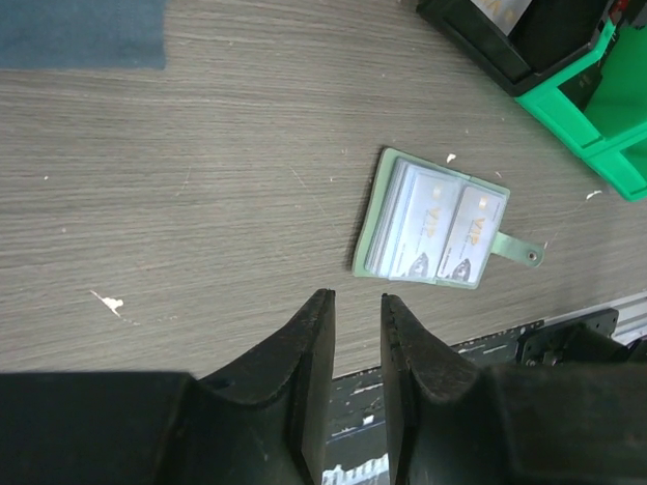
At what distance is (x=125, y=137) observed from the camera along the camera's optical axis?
0.266m

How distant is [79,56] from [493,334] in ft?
1.443

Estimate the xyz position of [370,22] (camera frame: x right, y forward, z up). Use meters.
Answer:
(0.033, 0.311, 0.154)

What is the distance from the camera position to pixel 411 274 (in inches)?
14.83

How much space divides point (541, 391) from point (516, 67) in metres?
0.360

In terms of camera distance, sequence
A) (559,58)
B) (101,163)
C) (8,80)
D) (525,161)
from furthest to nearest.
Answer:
(525,161), (559,58), (101,163), (8,80)

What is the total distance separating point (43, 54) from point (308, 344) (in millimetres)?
222

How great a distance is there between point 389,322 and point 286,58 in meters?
0.232

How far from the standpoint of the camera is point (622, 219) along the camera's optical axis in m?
0.536

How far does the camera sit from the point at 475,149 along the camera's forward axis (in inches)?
15.34

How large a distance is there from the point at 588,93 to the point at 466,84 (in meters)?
0.145

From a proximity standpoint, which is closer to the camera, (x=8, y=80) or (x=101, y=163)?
(x=8, y=80)

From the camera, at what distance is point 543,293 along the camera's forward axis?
501 millimetres

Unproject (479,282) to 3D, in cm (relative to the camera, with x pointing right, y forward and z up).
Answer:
(15.9, 44.2, -4.1)

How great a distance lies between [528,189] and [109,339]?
38.8 cm

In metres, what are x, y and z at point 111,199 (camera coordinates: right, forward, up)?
(-0.123, 0.272, 0.025)

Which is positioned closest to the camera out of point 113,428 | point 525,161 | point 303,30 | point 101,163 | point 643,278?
point 113,428

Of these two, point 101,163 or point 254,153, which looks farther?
point 254,153

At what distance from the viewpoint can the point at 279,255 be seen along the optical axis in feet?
1.089

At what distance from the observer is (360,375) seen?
0.403 meters

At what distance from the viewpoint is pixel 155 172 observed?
10.95 inches

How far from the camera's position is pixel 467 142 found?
38.2cm

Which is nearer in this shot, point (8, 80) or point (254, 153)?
point (8, 80)
